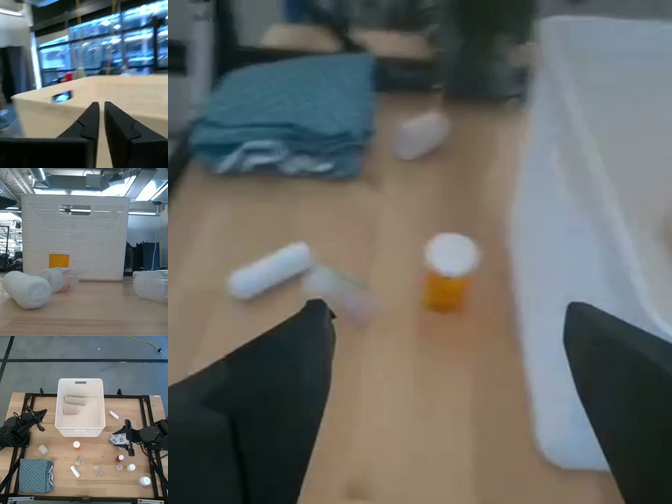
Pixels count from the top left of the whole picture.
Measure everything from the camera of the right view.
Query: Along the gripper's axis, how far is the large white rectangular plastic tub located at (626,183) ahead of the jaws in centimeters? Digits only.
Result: 36.2
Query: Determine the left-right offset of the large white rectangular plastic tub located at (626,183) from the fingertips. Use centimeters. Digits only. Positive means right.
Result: +20.5
